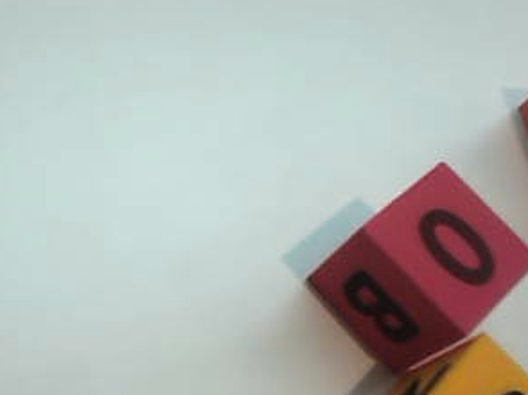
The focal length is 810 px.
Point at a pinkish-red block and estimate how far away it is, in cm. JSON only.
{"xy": [422, 272], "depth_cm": 28.8}
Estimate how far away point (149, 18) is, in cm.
38.1
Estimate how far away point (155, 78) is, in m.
0.365
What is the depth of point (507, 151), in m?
0.394
